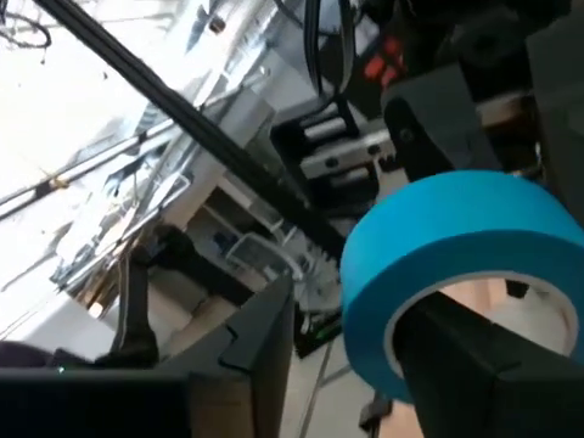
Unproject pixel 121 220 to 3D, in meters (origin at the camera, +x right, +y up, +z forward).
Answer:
(-1.921, -0.021, 4.445)

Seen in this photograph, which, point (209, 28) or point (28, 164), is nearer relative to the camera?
point (28, 164)

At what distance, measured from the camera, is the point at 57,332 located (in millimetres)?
4202

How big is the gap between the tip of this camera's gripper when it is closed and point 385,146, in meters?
0.082

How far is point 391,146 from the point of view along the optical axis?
16.6 cm

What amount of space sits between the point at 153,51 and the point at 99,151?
1.158 metres

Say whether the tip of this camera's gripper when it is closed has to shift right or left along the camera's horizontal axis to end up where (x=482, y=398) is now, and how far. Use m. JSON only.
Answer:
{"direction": "right", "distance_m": 0.017}

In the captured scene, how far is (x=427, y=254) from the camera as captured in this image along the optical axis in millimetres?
79

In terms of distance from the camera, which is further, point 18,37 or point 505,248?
point 18,37

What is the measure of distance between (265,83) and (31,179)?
2.460 m

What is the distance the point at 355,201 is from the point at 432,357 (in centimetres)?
11.5

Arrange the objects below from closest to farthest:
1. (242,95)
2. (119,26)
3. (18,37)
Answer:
(18,37), (119,26), (242,95)

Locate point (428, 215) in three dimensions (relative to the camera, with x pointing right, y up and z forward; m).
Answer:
(0.030, 0.001, 0.085)

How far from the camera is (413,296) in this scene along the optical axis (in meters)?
0.084

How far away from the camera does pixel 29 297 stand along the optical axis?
13.634ft

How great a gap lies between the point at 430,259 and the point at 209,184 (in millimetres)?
4768

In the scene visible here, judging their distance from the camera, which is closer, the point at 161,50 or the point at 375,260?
the point at 375,260

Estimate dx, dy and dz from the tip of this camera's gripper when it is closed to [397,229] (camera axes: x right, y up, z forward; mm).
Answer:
(11, 17, -22)

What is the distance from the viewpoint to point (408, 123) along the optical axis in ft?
0.488

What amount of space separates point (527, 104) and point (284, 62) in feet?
14.994

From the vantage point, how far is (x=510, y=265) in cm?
8.1

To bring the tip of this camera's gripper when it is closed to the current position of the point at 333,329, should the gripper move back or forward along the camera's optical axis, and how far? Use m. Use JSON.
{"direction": "forward", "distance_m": 0.719}

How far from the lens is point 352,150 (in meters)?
0.171

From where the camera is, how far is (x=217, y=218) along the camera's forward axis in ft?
15.180

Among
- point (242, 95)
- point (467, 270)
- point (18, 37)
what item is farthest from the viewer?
point (242, 95)

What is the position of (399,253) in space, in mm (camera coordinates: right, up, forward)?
(22, -7, 80)

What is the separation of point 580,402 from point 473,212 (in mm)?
47
